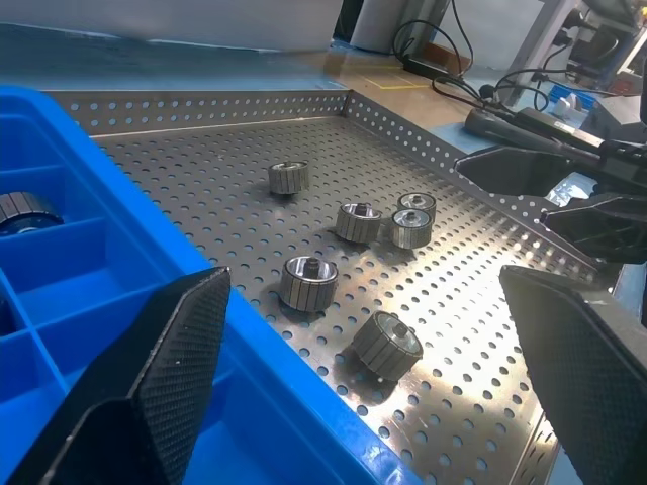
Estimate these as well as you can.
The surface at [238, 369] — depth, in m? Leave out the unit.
0.150
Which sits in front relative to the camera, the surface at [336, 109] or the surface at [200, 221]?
surface at [200, 221]
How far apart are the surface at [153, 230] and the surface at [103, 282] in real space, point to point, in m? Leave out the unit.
0.060
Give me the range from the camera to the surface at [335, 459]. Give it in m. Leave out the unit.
0.125
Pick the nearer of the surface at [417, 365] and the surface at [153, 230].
surface at [153, 230]
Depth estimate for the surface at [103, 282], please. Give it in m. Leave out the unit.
0.210
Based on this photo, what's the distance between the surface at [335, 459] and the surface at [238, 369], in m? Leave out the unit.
0.048
